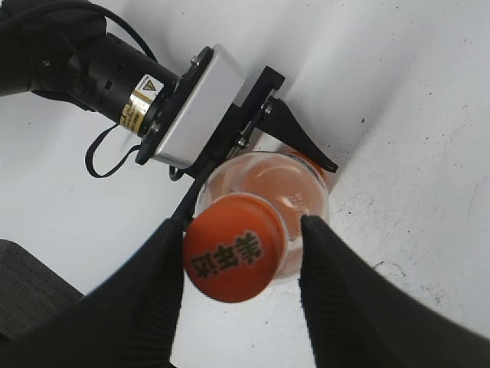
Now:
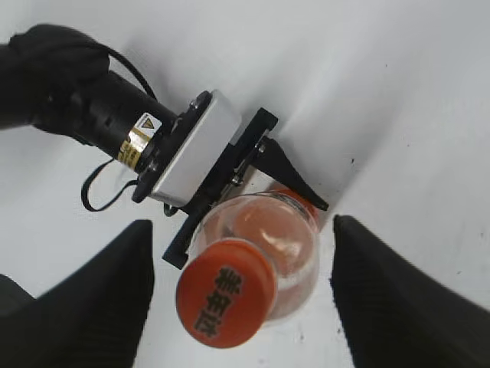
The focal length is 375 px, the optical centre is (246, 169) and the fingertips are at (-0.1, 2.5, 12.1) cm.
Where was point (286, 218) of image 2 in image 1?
[296, 176]
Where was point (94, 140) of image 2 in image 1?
[96, 105]
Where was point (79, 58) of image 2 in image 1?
[74, 20]
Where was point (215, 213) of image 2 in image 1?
[220, 171]
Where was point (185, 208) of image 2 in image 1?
[190, 170]
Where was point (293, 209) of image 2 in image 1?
[303, 167]
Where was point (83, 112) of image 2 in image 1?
[82, 76]
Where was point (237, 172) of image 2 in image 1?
[243, 135]
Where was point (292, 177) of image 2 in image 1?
[301, 138]
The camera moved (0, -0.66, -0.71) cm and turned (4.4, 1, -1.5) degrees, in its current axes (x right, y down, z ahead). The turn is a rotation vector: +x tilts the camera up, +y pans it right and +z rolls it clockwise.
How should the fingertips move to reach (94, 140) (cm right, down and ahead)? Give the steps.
In image 1: (96, 105)
Lens distortion: small
With the camera's turn undone = (96, 105) rotated by (-4.4, -1, 1.5) degrees = (91, 130)
Shift in y = 130 - 140 = -10 px
Pixels from centre = 130 - 169 = -39 px
Depth = (focal length × move down - pixels from centre × move ahead) / shift = (375 × (-0.66) - (-39) × (-0.71)) / (-10) = (-247.5 - 27.69) / (-10) = -275.19 / (-10) = 27.5 cm
Right of the camera = (x - centre x) × depth / focal length = (94 - 246) × 27.5 / 375 = -11.1 cm
Down from the camera = (y - centre y) × depth / focal length = (140 - 169) × 27.5 / 375 = -2.1 cm
Offset = (right, down, depth) - fingertips = (-11.1, -2.1, 27.5) - (-0.1, 2.5, 12.1) = (-11.0, -4.6, 15.4) cm
Between the fingers? no
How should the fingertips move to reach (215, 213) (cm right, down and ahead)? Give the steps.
In image 1: (220, 171)
Lens distortion: small
With the camera's turn undone = (220, 171) rotated by (-4.4, -1, 1.5) degrees = (213, 199)
Shift in y = 199 - 213 = -14 px
Pixels from centre = 199 - 169 = 30 px
Depth = (focal length × move down - pixels from centre × move ahead) / shift = (375 × (-0.66) - 30 × (-0.71)) / (-14) = (-247.5 - (-21.3)) / (-14) = -226.2 / (-14) = 16.2 cm
Right of the camera = (x - centre x) × depth / focal length = (215 - 246) × 16.2 / 375 = -1.3 cm
Down from the camera = (y - centre y) × depth / focal length = (213 - 169) × 16.2 / 375 = 1.9 cm
Offset = (right, down, depth) - fingertips = (-1.3, 1.9, 16.2) - (-0.1, 2.5, 12.1) = (-1.2, -0.6, 4.1) cm
Between the fingers? no
